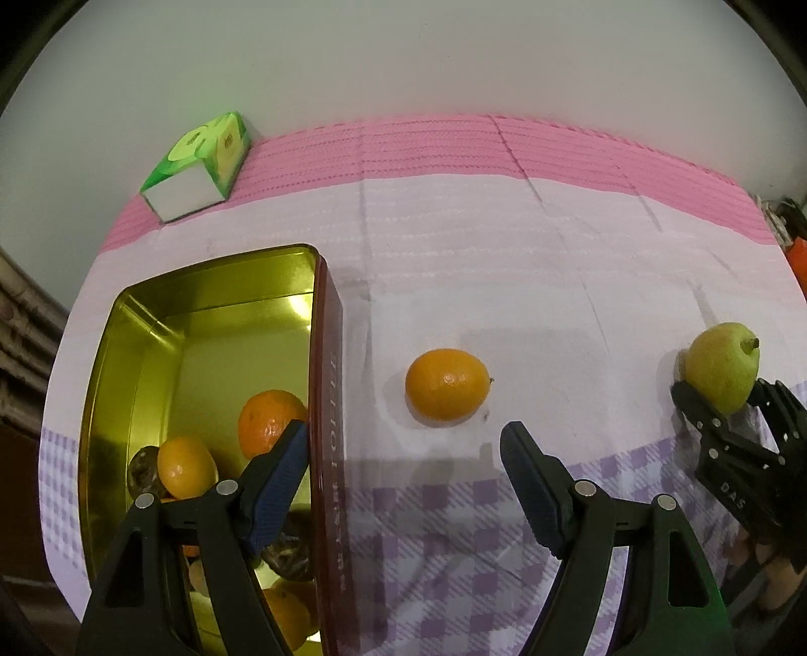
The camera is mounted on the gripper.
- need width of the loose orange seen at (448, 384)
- 4.0 centimetres
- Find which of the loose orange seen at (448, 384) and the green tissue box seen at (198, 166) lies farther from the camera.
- the green tissue box
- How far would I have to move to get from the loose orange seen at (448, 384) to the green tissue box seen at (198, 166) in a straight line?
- 29.7 centimetres
